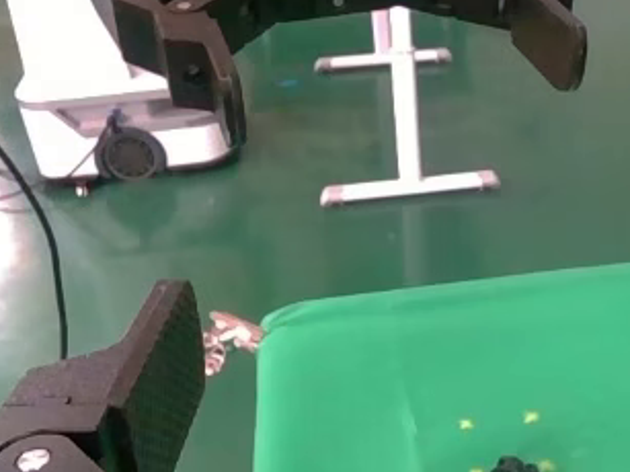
Depth comparison between pixel [35, 446] and pixel [159, 442]: which is farther?
Answer:
pixel [159, 442]
What is the depth value of pixel [122, 458] in centimetres? Just the number.
Answer:
11.6
Tell me the distance between the camera and pixel [146, 450]. Answer in centimetres. Just the number.
Answer:
12.1
depth from camera for pixel [156, 347]
Answer in centimetres. Just the number.
Answer:
12.8
